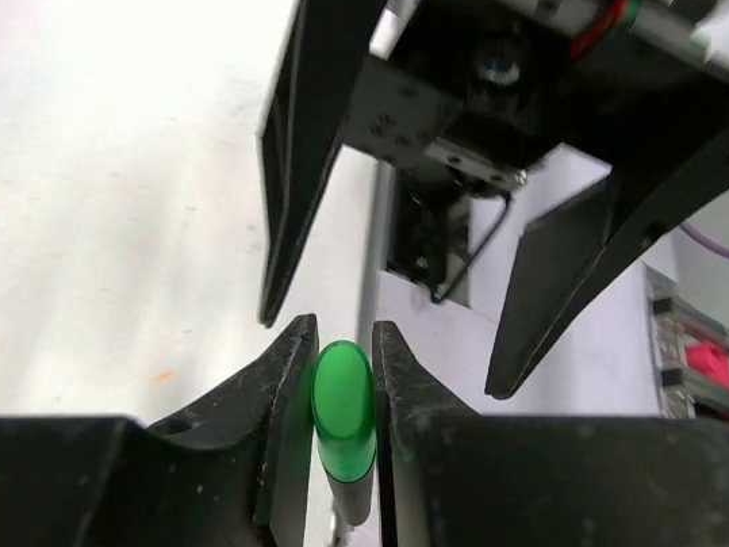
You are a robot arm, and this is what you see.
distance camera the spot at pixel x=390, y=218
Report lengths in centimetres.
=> 50.0 cm
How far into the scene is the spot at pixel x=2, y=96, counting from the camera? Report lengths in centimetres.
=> 33.2 cm
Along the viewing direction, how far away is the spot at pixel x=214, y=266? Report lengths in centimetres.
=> 38.8 cm
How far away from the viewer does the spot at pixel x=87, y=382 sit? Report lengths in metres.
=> 0.316 m
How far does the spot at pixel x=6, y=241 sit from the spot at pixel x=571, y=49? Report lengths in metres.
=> 0.318 m
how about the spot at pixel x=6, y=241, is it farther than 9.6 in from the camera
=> Yep
